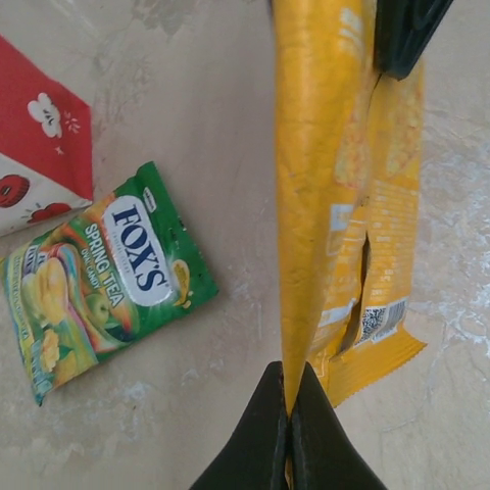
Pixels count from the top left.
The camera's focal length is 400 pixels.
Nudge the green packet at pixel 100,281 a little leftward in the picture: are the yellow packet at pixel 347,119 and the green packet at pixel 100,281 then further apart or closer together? further apart
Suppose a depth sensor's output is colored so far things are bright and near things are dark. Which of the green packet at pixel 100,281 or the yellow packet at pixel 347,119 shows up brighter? the green packet
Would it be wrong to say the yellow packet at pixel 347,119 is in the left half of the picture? yes
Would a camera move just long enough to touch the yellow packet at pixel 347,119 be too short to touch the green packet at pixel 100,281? yes
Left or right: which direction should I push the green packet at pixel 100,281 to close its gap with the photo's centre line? right
